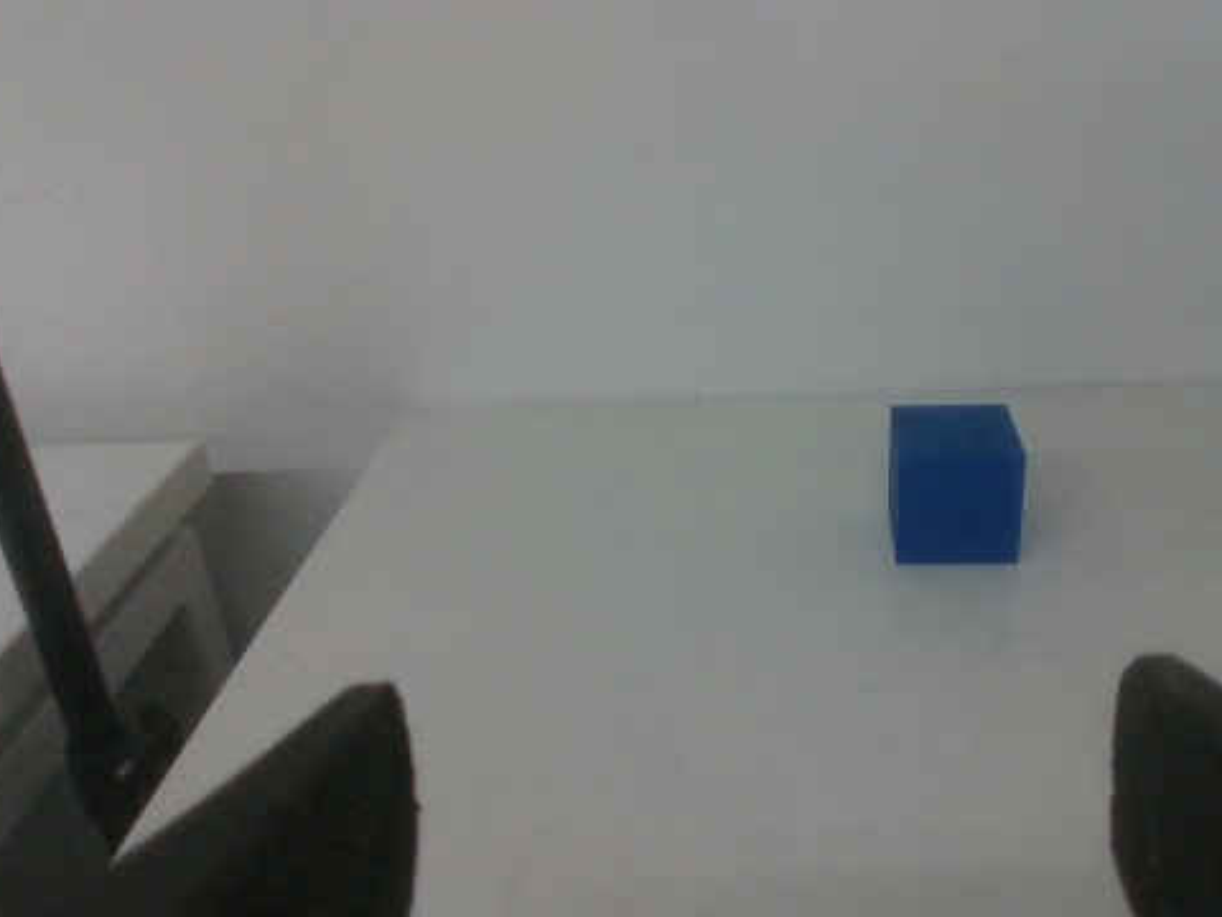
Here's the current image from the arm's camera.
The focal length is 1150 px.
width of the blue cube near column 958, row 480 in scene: 2.1 in
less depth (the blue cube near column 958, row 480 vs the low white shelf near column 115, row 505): the blue cube
